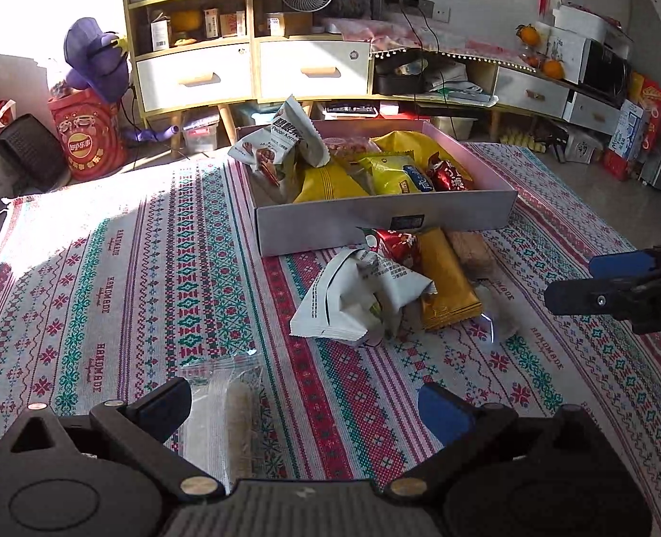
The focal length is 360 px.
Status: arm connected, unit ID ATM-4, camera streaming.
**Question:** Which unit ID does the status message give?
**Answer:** The unit ID is ATM-4.

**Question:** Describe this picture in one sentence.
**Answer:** A robot gripper faces a shallow pink box filled with snack packets, with more packets lying in front of it on a patterned cloth in a sunlit room.

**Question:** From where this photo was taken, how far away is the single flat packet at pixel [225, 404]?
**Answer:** 6.4 in

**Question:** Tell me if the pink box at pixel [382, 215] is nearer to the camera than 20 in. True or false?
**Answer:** true

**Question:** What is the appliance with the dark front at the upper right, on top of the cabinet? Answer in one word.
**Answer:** Microwave

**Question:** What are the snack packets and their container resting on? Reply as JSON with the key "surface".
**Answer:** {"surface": "patterned cloth"}

